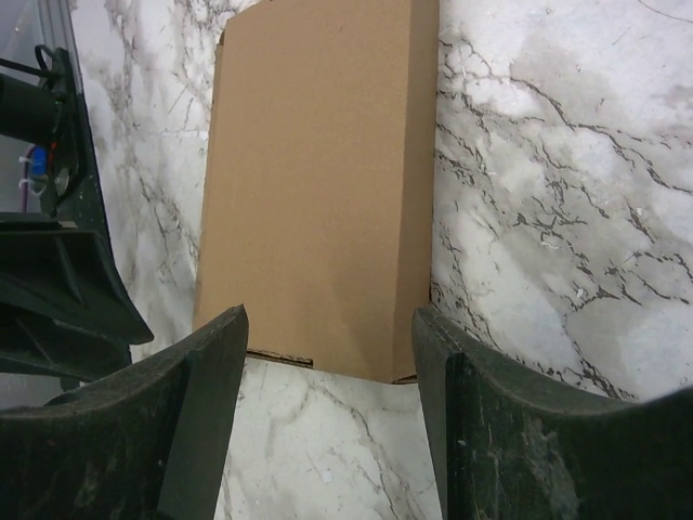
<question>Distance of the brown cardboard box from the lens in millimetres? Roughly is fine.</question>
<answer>~198 millimeters</answer>
